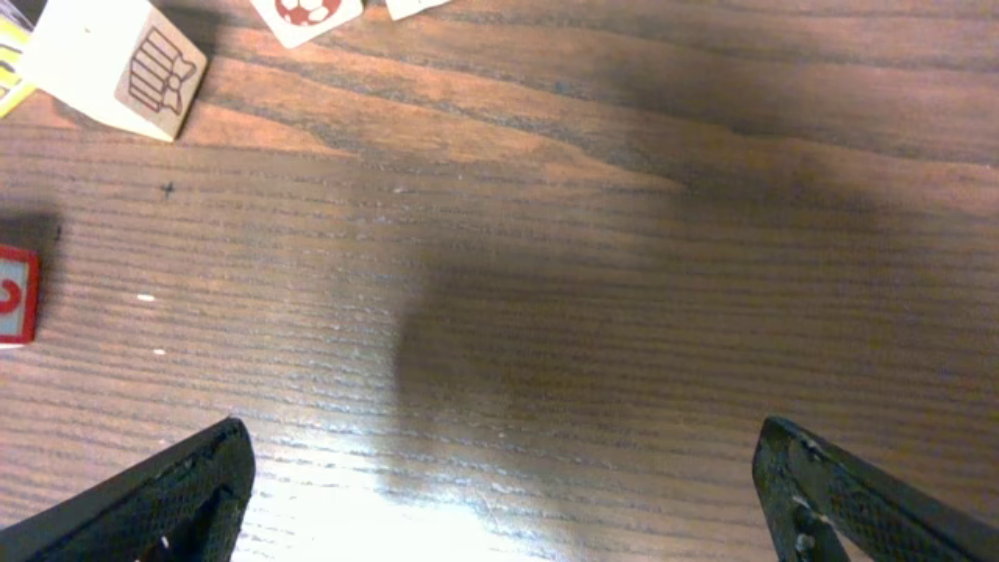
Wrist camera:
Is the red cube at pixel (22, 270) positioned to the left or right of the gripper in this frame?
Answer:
Left
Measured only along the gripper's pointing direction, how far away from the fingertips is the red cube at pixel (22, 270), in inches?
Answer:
~2.6 in
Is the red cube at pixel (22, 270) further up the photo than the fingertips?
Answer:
Yes
